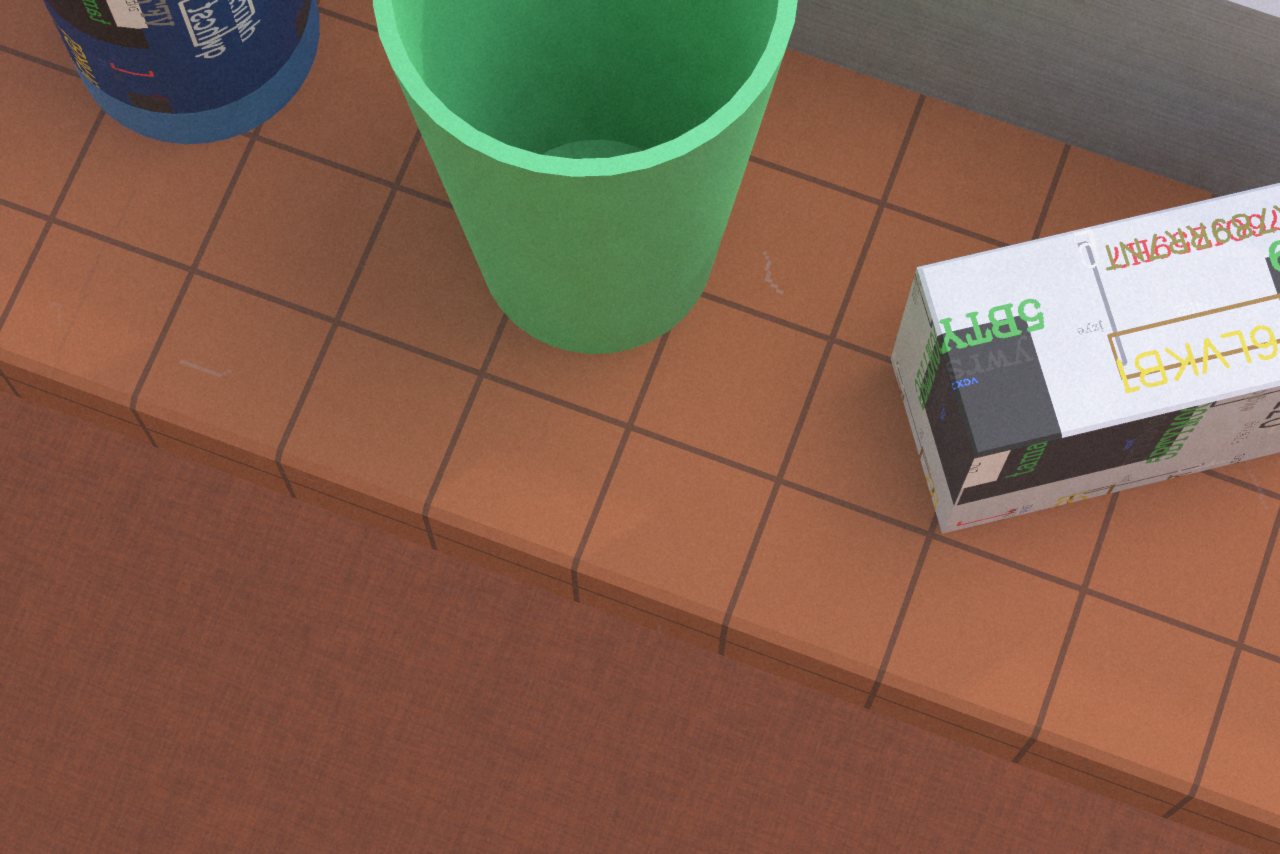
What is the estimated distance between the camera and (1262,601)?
491mm

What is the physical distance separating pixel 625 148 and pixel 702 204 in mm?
86

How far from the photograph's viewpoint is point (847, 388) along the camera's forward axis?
50.4 cm

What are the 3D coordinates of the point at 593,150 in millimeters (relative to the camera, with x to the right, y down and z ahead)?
(-9, -56, 515)

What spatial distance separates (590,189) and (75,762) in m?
1.028

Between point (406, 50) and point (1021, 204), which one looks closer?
point (406, 50)

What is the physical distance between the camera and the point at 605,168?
0.396 metres

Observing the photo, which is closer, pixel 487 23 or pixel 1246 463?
pixel 487 23

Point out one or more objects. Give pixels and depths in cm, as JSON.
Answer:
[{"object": "cup", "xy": [586, 99], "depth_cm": 50.1}]

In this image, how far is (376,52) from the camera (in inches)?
20.71

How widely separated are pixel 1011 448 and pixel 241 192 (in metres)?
0.171

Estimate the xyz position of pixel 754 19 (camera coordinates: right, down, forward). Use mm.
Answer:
(19, -69, 431)

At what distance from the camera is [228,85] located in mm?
499

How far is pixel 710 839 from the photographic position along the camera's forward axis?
1.350 metres

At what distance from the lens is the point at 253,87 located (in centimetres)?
50.5

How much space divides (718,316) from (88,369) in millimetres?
126

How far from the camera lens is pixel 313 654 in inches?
54.35

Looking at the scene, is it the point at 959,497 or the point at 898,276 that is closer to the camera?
the point at 959,497
